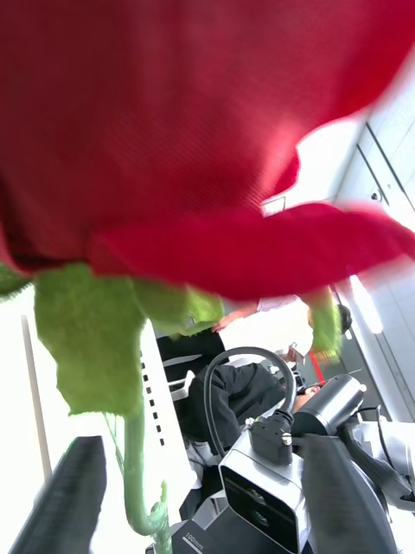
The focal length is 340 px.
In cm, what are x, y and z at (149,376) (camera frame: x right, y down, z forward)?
(-12.1, 21.2, 72.8)

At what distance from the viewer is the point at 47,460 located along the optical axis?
0.45 meters

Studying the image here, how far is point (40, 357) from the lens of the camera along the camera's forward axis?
481 mm

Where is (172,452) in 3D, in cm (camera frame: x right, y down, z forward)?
(-6.5, 34.3, 66.0)

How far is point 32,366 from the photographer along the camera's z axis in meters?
0.48

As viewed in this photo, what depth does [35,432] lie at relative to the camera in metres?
0.45

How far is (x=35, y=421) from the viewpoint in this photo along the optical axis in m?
0.45

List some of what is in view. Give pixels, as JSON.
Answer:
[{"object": "bloom", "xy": [199, 131]}, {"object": "stem", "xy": [133, 467]}]

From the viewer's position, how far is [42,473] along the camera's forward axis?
1.424 ft

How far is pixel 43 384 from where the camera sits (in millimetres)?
468

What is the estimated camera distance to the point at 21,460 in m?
0.41
